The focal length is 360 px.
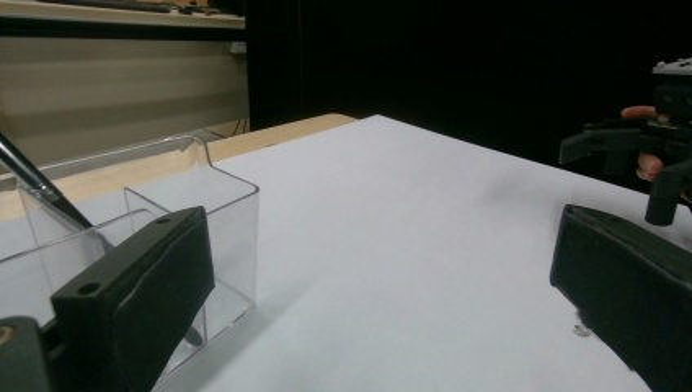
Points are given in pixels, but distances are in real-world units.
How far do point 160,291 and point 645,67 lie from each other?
1.227 m

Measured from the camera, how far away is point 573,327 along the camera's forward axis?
0.258 meters

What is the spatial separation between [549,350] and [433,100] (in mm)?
1162

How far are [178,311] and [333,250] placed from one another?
8.98 inches

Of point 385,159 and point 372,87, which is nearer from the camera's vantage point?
point 385,159

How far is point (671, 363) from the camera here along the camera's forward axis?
0.197 ft

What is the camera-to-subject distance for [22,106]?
3.674 feet

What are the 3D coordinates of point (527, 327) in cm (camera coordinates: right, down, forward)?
(13.0, 9.4, 25.1)

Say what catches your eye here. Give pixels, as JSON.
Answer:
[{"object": "container", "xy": [160, 209]}]

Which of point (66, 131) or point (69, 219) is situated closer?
point (69, 219)

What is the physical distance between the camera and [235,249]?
0.192m

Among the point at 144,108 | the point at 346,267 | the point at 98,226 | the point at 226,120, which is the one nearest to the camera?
the point at 98,226

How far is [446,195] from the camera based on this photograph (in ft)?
1.382

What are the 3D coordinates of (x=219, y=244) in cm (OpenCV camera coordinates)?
(-6.4, 2.4, 17.9)

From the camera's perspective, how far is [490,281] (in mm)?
290

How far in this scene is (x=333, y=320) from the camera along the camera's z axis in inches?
9.17

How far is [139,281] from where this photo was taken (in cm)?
6.2

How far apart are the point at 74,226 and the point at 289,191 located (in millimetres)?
245
